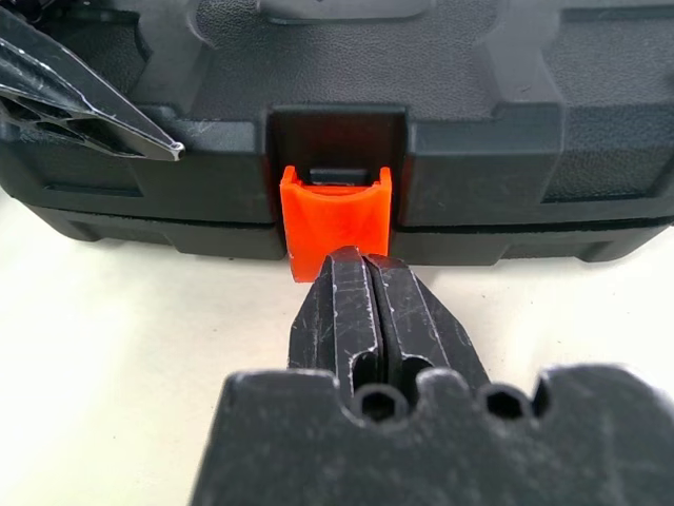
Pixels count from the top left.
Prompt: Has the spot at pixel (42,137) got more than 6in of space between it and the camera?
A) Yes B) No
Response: B)

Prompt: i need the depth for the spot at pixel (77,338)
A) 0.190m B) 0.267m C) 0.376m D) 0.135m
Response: D)

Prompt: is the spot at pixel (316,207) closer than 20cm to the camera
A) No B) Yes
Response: B)

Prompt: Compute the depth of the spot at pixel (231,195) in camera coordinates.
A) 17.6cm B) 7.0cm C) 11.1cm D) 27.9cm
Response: C)

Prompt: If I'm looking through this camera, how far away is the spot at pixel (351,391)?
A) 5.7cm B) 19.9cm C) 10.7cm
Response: A)

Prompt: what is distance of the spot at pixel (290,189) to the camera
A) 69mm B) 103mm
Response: B)

